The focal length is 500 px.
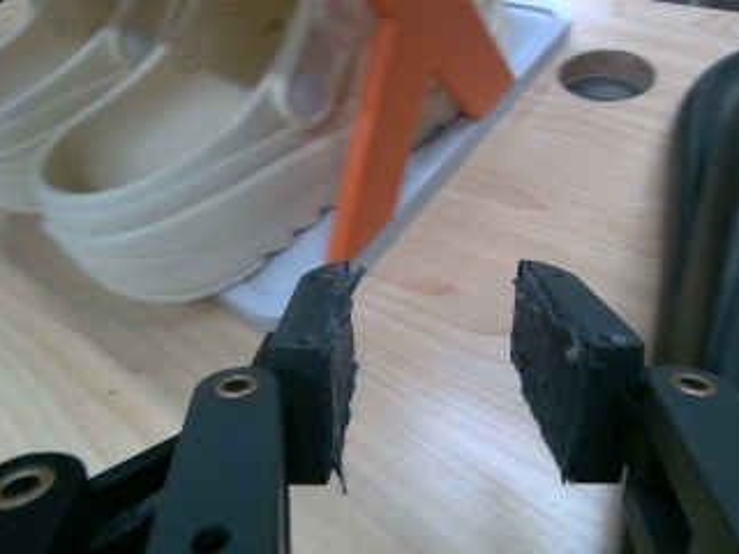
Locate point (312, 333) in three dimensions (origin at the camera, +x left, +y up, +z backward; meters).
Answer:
(0.009, -0.009, -0.079)

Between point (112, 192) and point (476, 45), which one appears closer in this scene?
point (112, 192)

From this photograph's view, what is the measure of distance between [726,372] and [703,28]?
0.735 feet

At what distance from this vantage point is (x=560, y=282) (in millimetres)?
92

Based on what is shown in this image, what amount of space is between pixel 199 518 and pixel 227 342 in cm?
15.7

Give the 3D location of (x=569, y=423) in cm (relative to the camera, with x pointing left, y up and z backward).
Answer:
(-3.2, -2.4, -7.9)

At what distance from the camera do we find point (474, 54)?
0.692ft

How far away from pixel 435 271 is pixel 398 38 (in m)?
0.09

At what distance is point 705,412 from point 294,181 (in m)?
0.16

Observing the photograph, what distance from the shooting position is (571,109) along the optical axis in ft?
0.83

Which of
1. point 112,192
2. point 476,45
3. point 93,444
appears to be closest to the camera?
point 112,192

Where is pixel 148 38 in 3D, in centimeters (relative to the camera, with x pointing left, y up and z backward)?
(10.1, 11.0, -23.5)

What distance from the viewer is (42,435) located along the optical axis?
0.19 meters

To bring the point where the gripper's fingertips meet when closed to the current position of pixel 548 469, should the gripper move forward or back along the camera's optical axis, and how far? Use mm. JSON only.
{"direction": "forward", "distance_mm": 39}

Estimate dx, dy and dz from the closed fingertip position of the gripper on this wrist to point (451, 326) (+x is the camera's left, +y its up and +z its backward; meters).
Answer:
(-0.017, -0.010, -0.076)

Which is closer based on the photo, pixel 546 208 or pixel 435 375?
pixel 435 375

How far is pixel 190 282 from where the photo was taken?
0.19m

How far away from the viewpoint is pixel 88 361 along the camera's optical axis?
0.692 feet

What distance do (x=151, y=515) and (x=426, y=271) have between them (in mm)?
154

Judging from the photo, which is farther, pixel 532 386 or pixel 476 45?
pixel 476 45

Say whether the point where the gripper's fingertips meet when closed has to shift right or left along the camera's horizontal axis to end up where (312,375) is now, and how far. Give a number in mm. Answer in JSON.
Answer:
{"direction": "left", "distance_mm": 23}

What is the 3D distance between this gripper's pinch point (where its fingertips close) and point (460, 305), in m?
0.08

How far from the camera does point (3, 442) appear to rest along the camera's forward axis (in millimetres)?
195

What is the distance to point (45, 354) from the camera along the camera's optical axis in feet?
0.71

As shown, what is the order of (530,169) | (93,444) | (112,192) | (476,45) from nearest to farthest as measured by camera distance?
1. (112,192)
2. (93,444)
3. (476,45)
4. (530,169)

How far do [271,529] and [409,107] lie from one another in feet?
0.54

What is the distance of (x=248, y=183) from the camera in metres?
0.18
